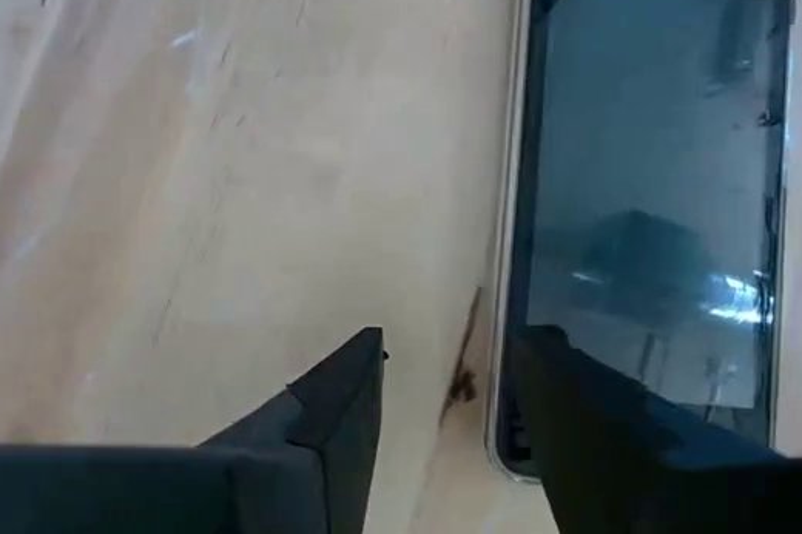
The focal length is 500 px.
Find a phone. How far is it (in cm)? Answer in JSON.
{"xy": [640, 232], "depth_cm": 13.8}
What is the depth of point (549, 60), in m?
0.14
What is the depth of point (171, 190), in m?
0.15
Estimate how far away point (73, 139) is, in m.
0.14
